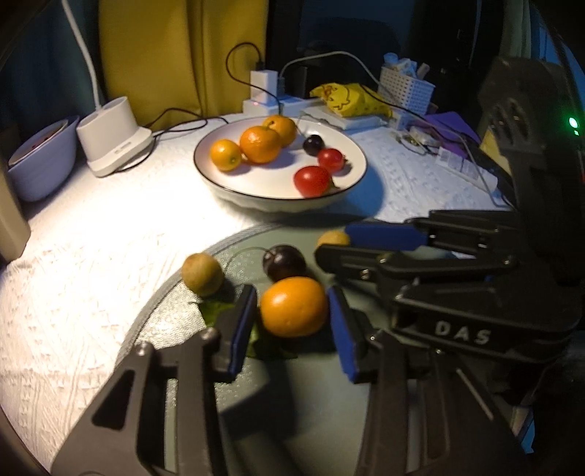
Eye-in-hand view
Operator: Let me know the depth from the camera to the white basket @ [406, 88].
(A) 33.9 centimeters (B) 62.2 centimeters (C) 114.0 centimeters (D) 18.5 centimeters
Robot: A
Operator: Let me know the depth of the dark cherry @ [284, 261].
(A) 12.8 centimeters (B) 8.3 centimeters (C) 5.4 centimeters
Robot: A
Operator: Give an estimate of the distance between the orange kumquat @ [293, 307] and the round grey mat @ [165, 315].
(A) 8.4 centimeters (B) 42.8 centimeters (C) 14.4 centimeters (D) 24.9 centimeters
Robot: A
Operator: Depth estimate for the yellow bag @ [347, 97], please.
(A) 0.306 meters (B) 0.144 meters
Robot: A
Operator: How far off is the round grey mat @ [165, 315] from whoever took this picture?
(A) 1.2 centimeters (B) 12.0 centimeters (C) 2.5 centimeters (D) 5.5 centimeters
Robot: B
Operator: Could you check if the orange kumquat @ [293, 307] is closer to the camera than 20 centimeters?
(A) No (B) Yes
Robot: B
